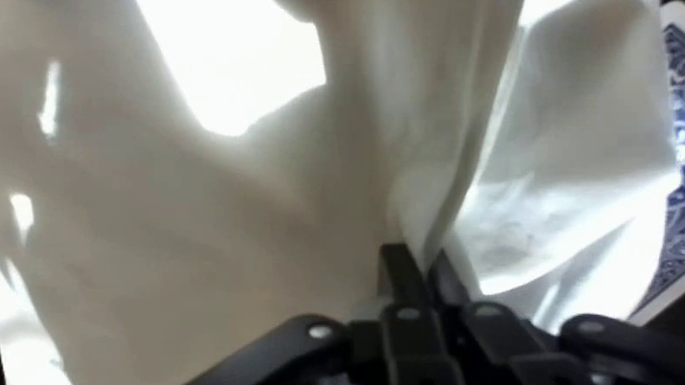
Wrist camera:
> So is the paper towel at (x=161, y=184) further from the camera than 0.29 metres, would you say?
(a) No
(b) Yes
a
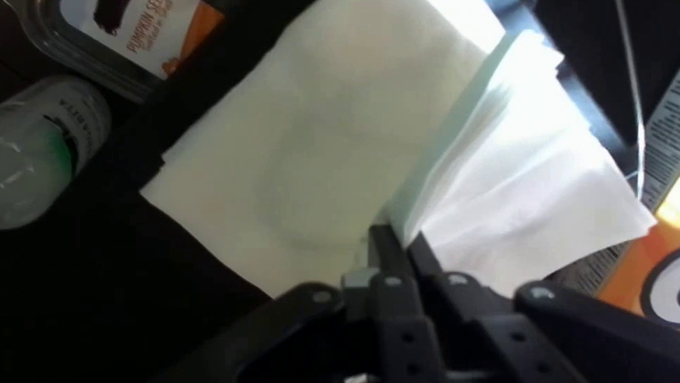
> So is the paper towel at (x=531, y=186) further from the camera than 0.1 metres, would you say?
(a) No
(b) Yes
b
